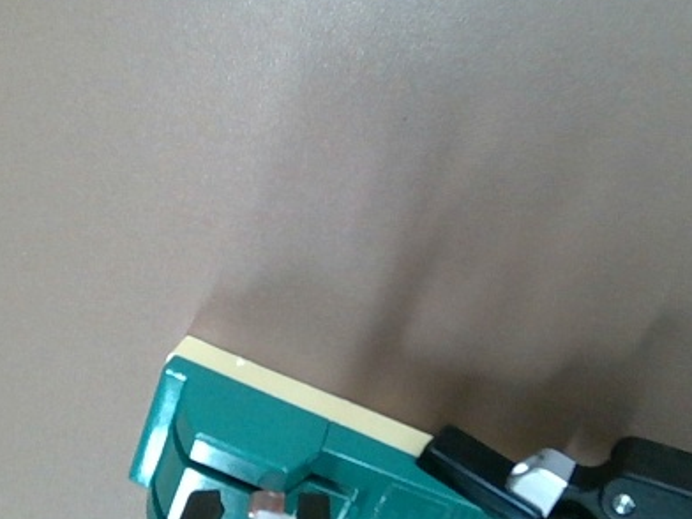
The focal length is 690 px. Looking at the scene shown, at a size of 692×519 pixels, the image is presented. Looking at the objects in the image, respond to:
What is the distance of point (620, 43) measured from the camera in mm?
185

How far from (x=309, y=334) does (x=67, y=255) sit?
8.3 centimetres

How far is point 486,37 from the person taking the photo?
188 mm

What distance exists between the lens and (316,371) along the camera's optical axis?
217 millimetres

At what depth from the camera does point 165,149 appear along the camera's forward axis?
0.205 meters

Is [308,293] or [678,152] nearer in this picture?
[678,152]

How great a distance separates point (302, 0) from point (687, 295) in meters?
0.136

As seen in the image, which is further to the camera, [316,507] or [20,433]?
[20,433]

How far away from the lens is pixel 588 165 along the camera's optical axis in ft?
0.633

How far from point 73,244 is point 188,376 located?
60 mm

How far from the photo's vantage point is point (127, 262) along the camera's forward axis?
21.5 cm

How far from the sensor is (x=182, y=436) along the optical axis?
182 millimetres

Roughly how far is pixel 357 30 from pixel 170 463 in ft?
0.430

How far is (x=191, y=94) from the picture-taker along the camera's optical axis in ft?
0.656

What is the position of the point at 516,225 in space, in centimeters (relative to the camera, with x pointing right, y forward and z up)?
(4.8, 19.9, 1.0)

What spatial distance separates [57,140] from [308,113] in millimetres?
79

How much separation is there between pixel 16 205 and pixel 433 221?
132mm

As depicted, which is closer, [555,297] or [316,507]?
[316,507]

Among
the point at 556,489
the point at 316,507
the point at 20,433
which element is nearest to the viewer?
the point at 316,507

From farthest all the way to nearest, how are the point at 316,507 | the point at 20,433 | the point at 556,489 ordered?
the point at 20,433, the point at 556,489, the point at 316,507

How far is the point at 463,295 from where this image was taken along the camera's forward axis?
206mm

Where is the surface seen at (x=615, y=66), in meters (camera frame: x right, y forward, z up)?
(0.071, 0.186, 0.051)

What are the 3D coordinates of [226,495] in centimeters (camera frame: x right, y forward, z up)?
(-3.2, 17.9, -6.3)
